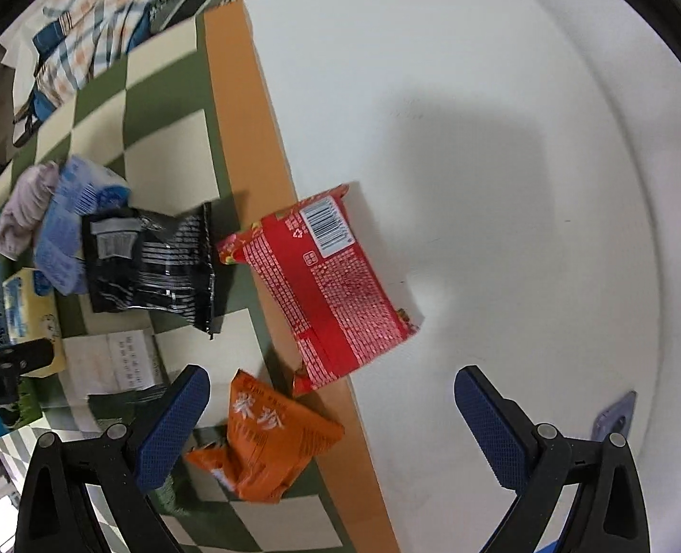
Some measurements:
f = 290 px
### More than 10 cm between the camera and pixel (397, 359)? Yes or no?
Yes

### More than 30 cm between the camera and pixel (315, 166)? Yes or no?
No

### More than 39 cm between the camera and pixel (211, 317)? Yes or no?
No

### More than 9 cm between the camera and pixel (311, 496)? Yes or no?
Yes

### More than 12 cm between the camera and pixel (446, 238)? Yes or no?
Yes

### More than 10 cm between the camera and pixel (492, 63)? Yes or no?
Yes

